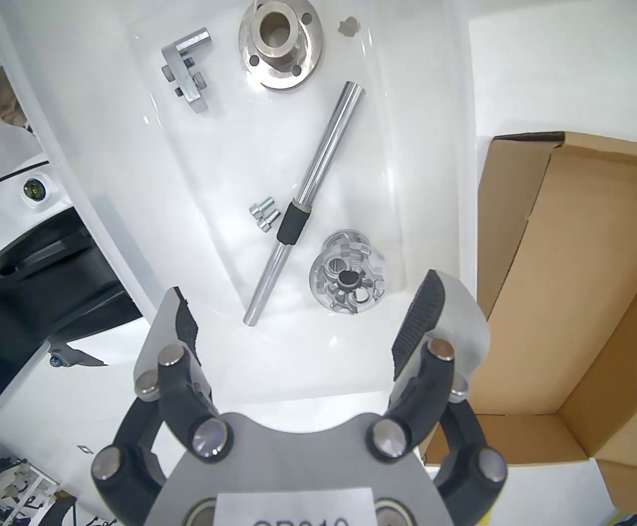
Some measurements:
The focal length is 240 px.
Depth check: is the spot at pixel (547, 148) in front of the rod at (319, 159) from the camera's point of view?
Yep
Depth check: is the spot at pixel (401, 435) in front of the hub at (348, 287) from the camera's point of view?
Yep
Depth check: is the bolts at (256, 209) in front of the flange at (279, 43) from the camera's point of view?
Nope
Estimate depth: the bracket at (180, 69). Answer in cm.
Approx. 15.9 cm
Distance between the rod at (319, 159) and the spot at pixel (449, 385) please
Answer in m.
Approx. 0.174 m
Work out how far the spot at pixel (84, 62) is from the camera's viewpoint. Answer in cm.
Approx. 17.1 cm
